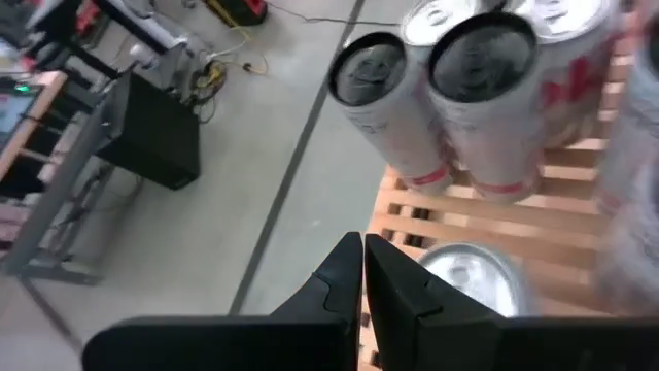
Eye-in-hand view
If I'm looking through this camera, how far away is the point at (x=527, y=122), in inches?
7.0 in
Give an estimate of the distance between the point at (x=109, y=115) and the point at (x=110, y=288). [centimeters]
117.5 cm
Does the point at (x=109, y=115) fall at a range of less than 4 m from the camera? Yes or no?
yes
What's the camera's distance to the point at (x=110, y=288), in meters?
2.270 m
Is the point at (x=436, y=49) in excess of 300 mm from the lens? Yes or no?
no
